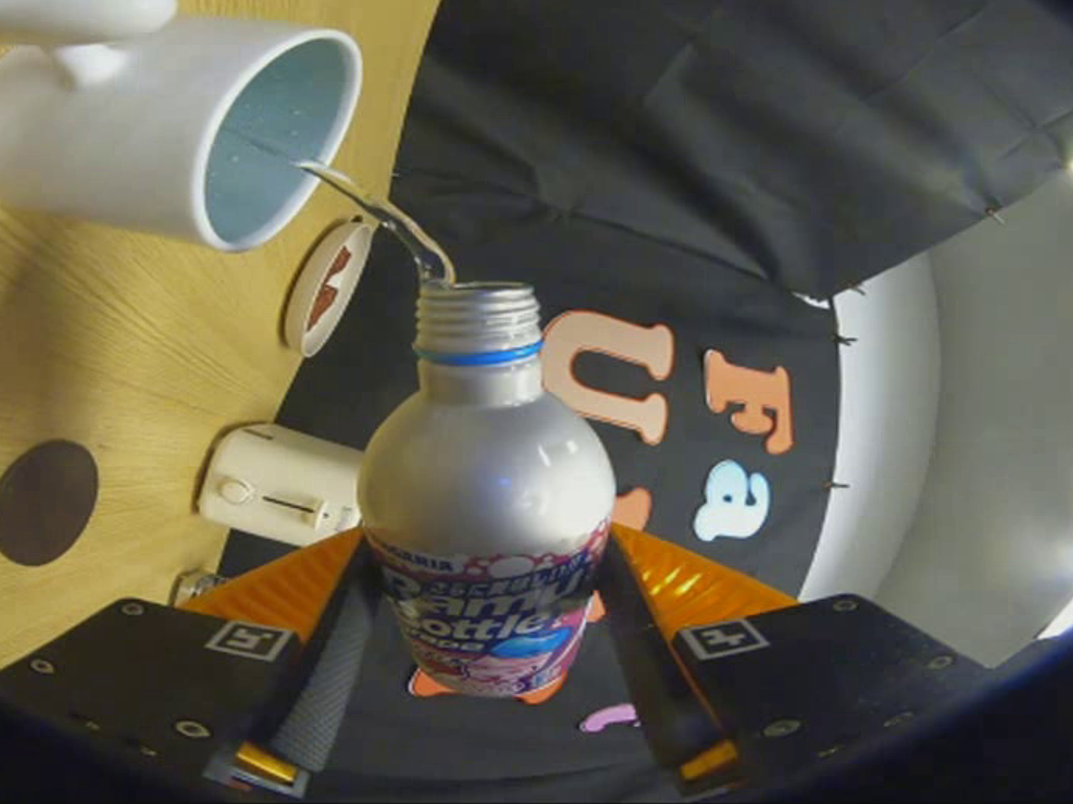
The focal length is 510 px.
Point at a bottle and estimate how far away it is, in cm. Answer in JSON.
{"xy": [486, 471], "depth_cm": 10.4}
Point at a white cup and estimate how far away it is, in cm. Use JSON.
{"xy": [113, 115], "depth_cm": 6.9}
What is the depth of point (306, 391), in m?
0.79
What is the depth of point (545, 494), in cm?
10.4
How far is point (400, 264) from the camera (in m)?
0.91
